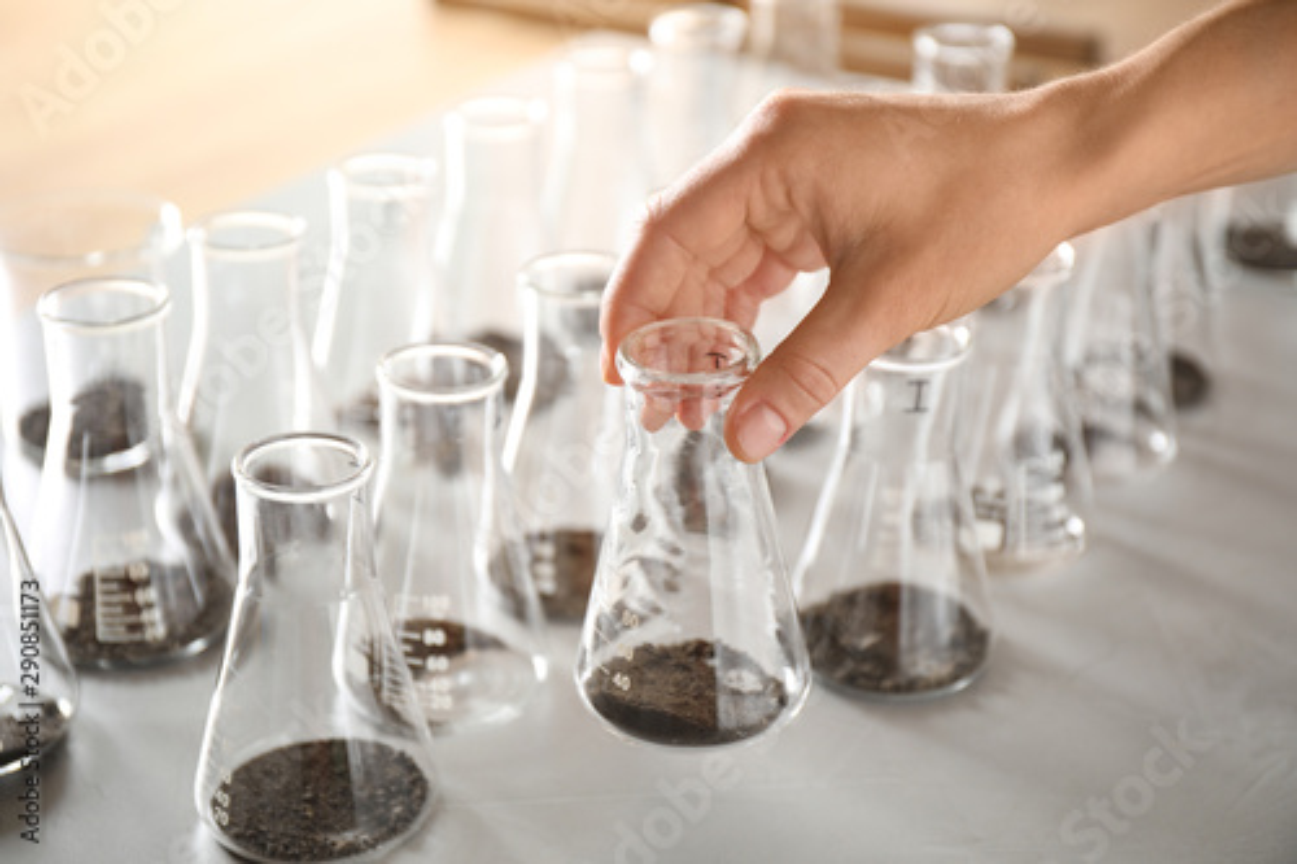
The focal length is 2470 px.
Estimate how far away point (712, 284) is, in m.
0.769
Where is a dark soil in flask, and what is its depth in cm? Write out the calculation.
Pixel: (322, 800)
Opposite edges: (214, 813), (431, 787)
Apparent size = √((431 − 214)² + (813 − 787)²) = 219 px
True size ≈ 5.9 cm
Distance = focal length × true size ÷ apparent size = 2470 × 5.9 ÷ 219 = 66.5 cm
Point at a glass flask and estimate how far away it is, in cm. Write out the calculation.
Pixel: (691, 559)
Opposite edges: (680, 320), (696, 745)
Apparent size = √((696 − 680)² + (745 − 320)²) = 425 px
True size ≈ 11.6 cm
Distance = focal length × true size ÷ apparent size = 2470 × 11.6 ÷ 425 = 67.4 cm
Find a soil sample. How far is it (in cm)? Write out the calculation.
Pixel: (686, 694)
Opposite edges: (584, 686), (787, 699)
Apparent size = √((787 − 584)² + (699 − 686)²) = 203 px
True size ≈ 5.5 cm
Distance = focal length × true size ÷ apparent size = 2470 × 5.5 ÷ 203 = 66.9 cm
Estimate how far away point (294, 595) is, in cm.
66.1
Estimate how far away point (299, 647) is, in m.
0.662
